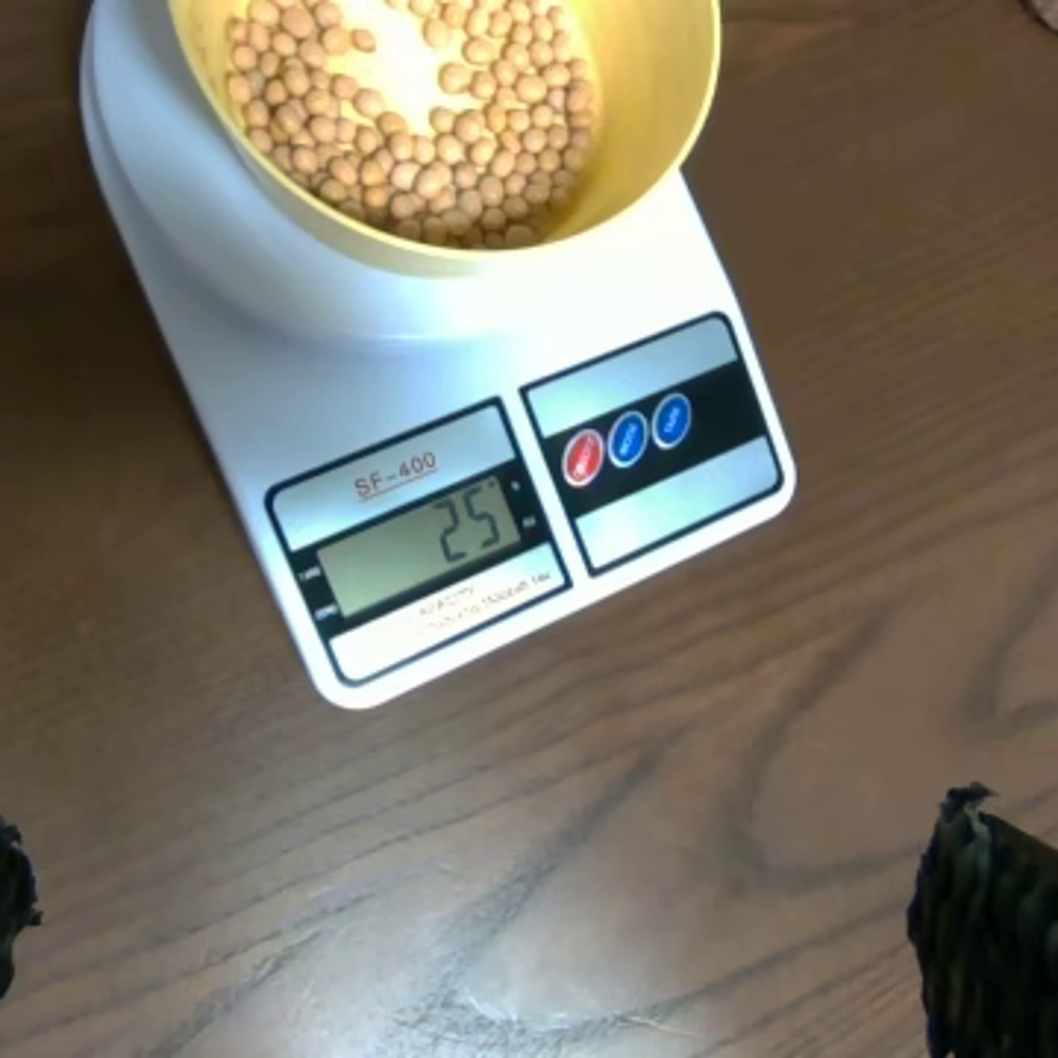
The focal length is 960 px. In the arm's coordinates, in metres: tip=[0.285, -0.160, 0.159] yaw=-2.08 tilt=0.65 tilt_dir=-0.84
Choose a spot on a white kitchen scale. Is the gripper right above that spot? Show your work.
White kitchen scale: at (501, 436)
Going straight down, the gripper lands at: (323, 746)
Error right in the picture ≈ 0.041 m
Error up in the picture ≈ 0.082 m
Picture right, in the arm's axes = (cos(yaw), sin(yaw)) = (cos(-2.08), sin(-2.08)) = (-0.487, -0.873)
Picture up, in the arm's axes = (-sin(yaw), cos(yaw)) = (0.873, -0.487)
Move = error right × picture right + error up × picture up = 0.041 × (-0.487, -0.873) + 0.082 × (0.873, -0.487) = (0.052, -0.076) m
Target = tip + move = (0.285, -0.160) + (0.052, -0.076) = (0.337, -0.236) m
Distance to move = √(0.052² + (-0.076)²) = 0.092 m
Lined up (within 0.02 m)? 0.092 ≥ 0.02, so no
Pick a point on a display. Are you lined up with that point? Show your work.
Display: at (421, 545)
Going straight down, the gripper lands at: (323, 746)
Error right in the picture ≈ 0.021 m
Error up in the picture ≈ 0.053 m
Picture right, in the arm's axes = (cos(yaw), sin(yaw)) = (cos(-2.08), sin(-2.08)) = (-0.487, -0.873)
Picture up, in the arm's axes = (-sin(yaw), cos(yaw)) = (0.873, -0.487)
Move = error right × picture right + error up × picture up = 0.021 × (-0.487, -0.873) + 0.053 × (0.873, -0.487) = (0.036, -0.044) m
Target = tip + move = (0.285, -0.160) + (0.036, -0.044) = (0.321, -0.204) m
Distance to move = √(0.036² + (-0.044)²) = 0.057 m
Lined up (within 0.02 m)? 0.057 ≥ 0.02, so no
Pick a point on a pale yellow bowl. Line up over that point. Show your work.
Pale yellow bowl: at (668, 98)
Going straight down, the gripper lands at: (323, 746)
Error right in the picture ≈ 0.067 m
Error up in the picture ≈ 0.153 m
Picture right, in the arm's axes = (cos(yaw), sin(yaw)) = (cos(-2.08), sin(-2.08)) = (-0.487, -0.873)
Picture up, in the arm's axes = (-sin(yaw), cos(yaw)) = (0.873, -0.487)
Move = error right × picture right + error up × picture up = 0.067 × (-0.487, -0.873) + 0.153 × (0.873, -0.487) = (0.101, -0.133) m
Target = tip + move = (0.285, -0.160) + (0.101, -0.133) = (0.386, -0.293) m
Distance to move = √(0.101² + (-0.133)²) = 0.167 m
Lined up to begin with (within 0.02 m)? 0.167 ≥ 0.02, so no
